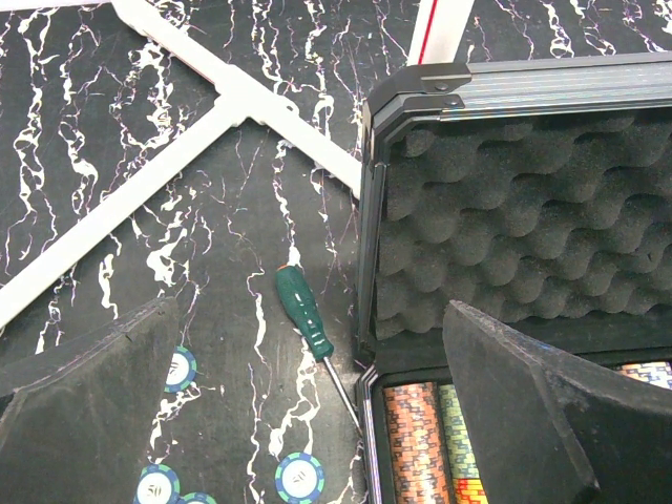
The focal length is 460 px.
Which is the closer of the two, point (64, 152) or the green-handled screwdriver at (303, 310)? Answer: the green-handled screwdriver at (303, 310)
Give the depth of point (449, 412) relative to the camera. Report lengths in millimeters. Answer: roughly 354 millimeters
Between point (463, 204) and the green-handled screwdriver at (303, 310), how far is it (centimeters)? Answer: roughly 18.6 centimeters
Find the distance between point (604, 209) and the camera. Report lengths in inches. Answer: roughly 10.7 inches
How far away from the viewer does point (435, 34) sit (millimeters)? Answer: roughly 233 millimeters
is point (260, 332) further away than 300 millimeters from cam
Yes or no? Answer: yes
